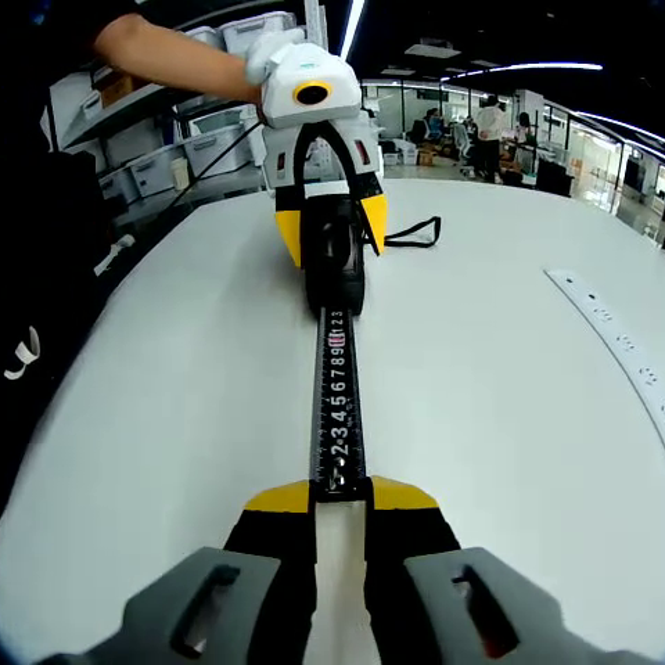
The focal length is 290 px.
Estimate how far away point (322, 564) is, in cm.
10.6
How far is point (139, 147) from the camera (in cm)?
154.9
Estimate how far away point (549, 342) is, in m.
0.20
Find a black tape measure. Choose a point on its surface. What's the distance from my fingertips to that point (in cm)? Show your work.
Where the fingertips would meet: pixel (352, 475), depth ≈ 12.5 cm
Black tape measure: pixel (337, 437), depth ≈ 13.8 cm
Forward = object depth - fingertip depth = 13.8 - 12.5 = 1.3 cm
Right of the fingertips ≈ -0.7 cm
Down from the fingertips ≈ -1.5 cm
Total distance = sqrt(forward^2 + right^2 + down^2) = sqrt(1.3^2 + (-0.7)^2 + (-1.5)^2) = 2.1 cm
